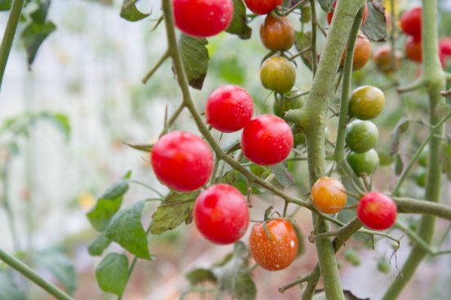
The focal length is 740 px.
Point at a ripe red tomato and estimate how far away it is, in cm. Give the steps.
Location: (182, 161)
Endpoints: (155, 144), (209, 178)
Size in the image = sqrt((209 - 155)^2 + (178 - 144)^2) = 64 px
True size ≈ 2.8 cm
Distance from the camera = focal length * true size / size in the image = 740 * 2.8 / 64 = 32.4 cm
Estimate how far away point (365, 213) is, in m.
0.33
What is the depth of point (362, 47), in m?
0.42
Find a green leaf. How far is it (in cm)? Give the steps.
Location: (130, 231)
Endpoints: (123, 209), (139, 257)
Size in the image = sqrt((139 - 123)^2 + (257 - 209)^2) = 51 px
True size ≈ 3.1 cm
Distance from the camera = focal length * true size / size in the image = 740 * 3.1 / 51 = 45.0 cm
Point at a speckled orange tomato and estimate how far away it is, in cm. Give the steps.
Location: (273, 244)
Endpoints: (272, 270), (274, 219)
Size in the image = sqrt((274 - 272)^2 + (270 - 219)^2) = 51 px
True size ≈ 2.5 cm
Distance from the camera = focal length * true size / size in the image = 740 * 2.5 / 51 = 36.3 cm
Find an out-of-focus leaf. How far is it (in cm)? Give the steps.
Location: (194, 59)
Endpoints: (190, 37), (199, 89)
Size in the image = sqrt((199 - 190)^2 + (89 - 37)^2) = 53 px
True size ≈ 2.9 cm
Distance from the camera = focal length * true size / size in the image = 740 * 2.9 / 53 = 40.5 cm
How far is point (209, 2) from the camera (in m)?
0.32
